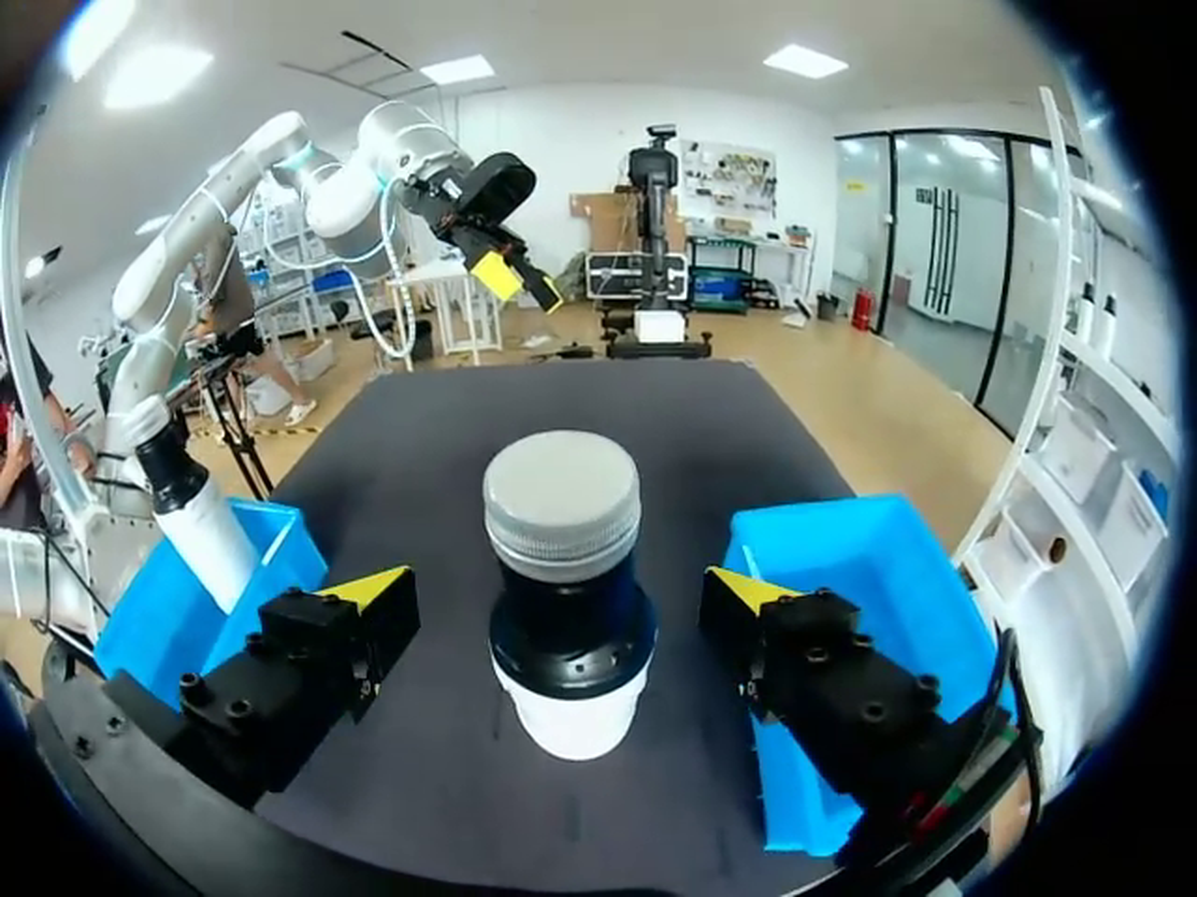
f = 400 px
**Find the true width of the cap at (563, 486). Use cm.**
3.8 cm

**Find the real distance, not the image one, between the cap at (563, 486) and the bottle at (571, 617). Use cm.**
4.0 cm

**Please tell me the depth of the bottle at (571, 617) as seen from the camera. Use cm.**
10.3 cm

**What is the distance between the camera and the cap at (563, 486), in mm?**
94 mm

